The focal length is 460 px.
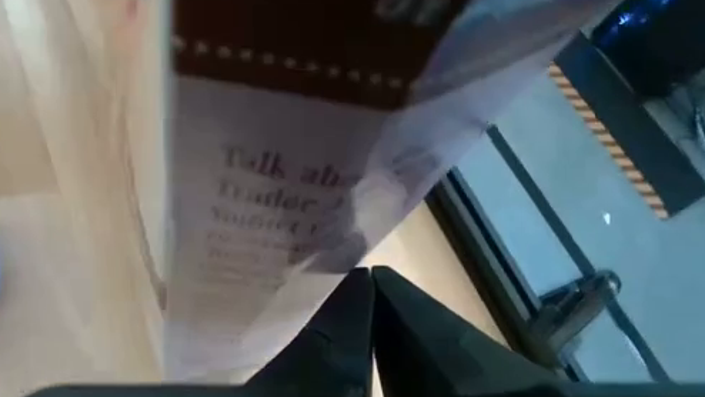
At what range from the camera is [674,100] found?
7.907 ft

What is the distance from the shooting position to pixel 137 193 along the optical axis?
226mm

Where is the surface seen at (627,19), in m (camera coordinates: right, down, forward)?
(1.297, -0.849, 2.314)

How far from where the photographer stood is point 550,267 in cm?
151.1

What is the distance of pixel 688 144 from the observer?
225.6cm

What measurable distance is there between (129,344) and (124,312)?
1.5 centimetres

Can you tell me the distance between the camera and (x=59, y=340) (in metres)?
0.181

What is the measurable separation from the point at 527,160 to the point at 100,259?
1708 millimetres

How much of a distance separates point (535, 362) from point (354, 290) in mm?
214

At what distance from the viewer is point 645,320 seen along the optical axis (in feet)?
5.142

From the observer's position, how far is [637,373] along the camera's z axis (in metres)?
1.438

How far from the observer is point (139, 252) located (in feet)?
0.698

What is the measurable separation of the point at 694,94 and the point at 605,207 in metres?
1.145

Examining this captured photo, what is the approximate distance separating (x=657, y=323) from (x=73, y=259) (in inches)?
71.71

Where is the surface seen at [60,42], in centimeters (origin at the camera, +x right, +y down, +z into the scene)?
(-16.4, -8.8, 25.0)

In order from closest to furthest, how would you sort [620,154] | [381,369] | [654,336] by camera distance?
[381,369], [654,336], [620,154]

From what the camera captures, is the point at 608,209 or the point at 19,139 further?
the point at 608,209

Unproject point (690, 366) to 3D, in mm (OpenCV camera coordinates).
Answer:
(1074, 538, 1543)

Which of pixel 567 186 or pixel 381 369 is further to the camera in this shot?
pixel 567 186

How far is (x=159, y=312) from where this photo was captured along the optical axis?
0.668 ft

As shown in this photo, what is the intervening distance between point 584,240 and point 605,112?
771mm

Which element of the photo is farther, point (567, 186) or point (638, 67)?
point (638, 67)

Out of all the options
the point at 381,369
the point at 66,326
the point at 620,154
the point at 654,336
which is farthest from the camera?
the point at 620,154
